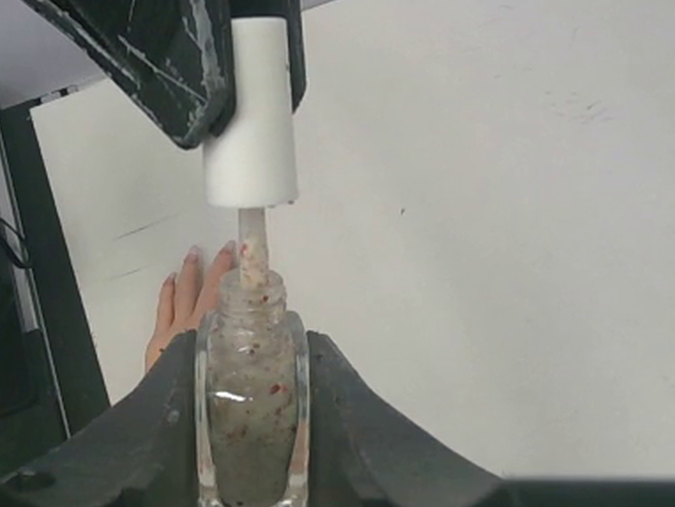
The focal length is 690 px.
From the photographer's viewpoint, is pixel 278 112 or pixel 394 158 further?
pixel 394 158

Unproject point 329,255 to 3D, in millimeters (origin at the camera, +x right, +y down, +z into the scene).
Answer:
(-8, 2, 563)

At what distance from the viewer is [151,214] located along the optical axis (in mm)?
593

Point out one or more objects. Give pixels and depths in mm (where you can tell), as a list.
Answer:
- small clear bottle (251, 430)
- white cap (255, 122): 111 mm

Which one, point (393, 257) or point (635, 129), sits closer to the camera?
point (393, 257)

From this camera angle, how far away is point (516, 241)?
56.5 centimetres

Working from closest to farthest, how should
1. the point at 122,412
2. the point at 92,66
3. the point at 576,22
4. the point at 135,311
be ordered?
the point at 122,412, the point at 135,311, the point at 576,22, the point at 92,66

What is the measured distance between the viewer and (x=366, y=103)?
0.666 meters

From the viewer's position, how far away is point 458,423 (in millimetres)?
478

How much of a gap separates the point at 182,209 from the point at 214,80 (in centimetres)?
50.4

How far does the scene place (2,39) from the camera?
27.66 inches

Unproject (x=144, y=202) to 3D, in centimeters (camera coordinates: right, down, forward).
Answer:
(-17.3, -4.6, 60.2)

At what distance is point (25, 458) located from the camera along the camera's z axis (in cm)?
46.1

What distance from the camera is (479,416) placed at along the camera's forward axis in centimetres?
48.0

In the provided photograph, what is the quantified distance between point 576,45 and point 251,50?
662 millimetres

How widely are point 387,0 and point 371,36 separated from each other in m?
0.063

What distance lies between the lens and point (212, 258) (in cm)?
56.1

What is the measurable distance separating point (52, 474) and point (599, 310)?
505mm
